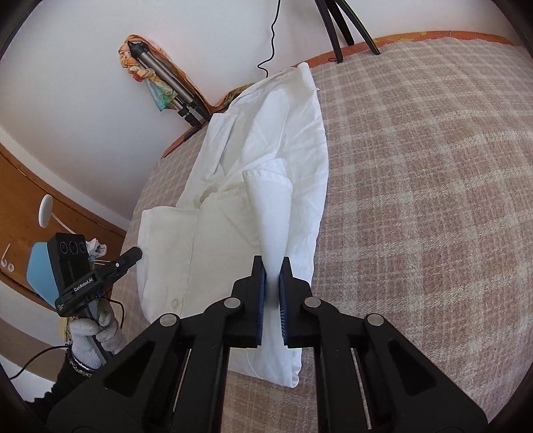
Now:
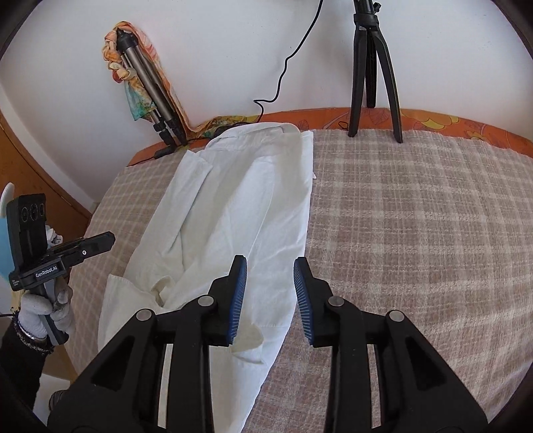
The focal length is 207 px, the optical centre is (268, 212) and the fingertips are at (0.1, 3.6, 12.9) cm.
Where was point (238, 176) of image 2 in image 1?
[259, 108]
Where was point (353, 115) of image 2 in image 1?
[334, 46]
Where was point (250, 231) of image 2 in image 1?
[277, 127]
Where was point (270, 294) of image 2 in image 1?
[304, 155]
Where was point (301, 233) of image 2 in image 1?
[317, 114]
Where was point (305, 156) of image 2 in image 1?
[305, 76]
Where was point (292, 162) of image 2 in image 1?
[297, 84]
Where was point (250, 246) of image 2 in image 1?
[280, 134]
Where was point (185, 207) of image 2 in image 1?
[221, 144]
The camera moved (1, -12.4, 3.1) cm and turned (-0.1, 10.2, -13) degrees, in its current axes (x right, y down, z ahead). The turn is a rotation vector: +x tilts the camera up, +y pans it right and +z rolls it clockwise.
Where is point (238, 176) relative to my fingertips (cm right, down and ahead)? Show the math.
Match in image 1: (259, 108)
Lens distortion: too large to triangulate
Depth ≈ 26.4 cm
Right of the camera = (x - centre x) · depth / focal length = (238 - 268) · 26.4 / 207 = -3.8 cm
Down from the camera = (y - centre y) · depth / focal length = (176 - 212) · 26.4 / 207 = -4.6 cm
Offset = (right, down, depth) - fingertips = (-3.8, -4.6, 26.4) - (0.1, 3.6, 12.9) = (-3.9, -8.2, 13.5) cm
If I closed now, would that point be between the fingertips? no
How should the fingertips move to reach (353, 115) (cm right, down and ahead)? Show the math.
Match in image 1: (334, 46)
Lens distortion: too large to triangulate
Depth ≈ 24.4 cm
Right of the camera ≈ 11.7 cm
Down from the camera ≈ -13.3 cm
Offset = (right, down, depth) - fingertips = (11.7, -13.3, 24.4) - (0.1, 3.6, 12.9) = (11.6, -16.9, 11.5) cm
If I closed now, would that point be between the fingertips? no
